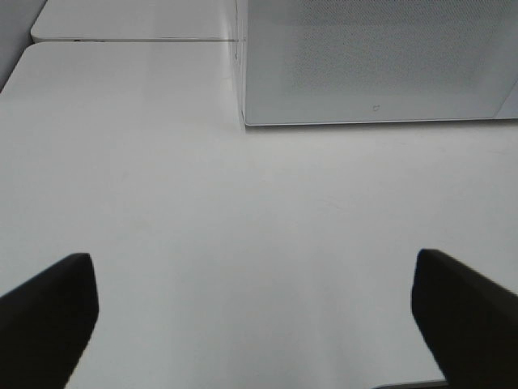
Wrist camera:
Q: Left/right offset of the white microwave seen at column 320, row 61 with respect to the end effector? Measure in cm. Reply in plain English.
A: The TCP must translate sideways to align with the white microwave seen at column 320, row 61, by 7.6cm to the right.
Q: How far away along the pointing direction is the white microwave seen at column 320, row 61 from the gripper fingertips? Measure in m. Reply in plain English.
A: The along-axis distance from the fingertips to the white microwave seen at column 320, row 61 works out to 0.361m.
